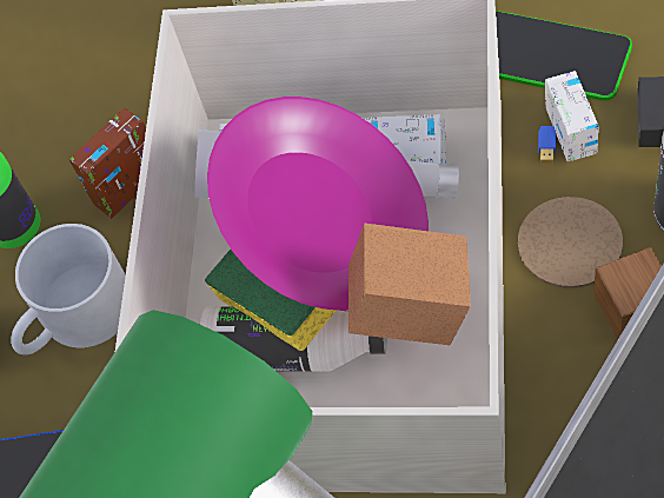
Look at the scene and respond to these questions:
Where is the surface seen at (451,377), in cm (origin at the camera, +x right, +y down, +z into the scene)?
(10.5, 11.3, 121.1)

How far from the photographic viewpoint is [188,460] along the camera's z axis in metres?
0.620

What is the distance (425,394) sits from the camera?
1.206 metres

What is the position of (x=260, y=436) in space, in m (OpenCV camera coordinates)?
(-0.033, 0.088, 0.640)

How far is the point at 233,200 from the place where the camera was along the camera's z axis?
1116 mm

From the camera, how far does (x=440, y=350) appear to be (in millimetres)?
1225

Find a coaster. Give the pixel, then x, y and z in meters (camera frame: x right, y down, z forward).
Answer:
(569, 241), at (0.216, -0.006, 1.260)

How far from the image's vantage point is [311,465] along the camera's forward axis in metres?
1.123

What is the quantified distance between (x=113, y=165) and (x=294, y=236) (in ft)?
0.833

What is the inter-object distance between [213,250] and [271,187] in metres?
0.184

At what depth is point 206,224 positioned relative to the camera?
1.326 metres

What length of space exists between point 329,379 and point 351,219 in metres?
0.156

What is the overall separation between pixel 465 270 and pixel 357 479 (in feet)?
0.684

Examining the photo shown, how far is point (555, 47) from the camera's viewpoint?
1.365 metres

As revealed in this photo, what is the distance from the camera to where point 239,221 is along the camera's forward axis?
110.9cm

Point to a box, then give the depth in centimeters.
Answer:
(409,284), 105.3 centimeters
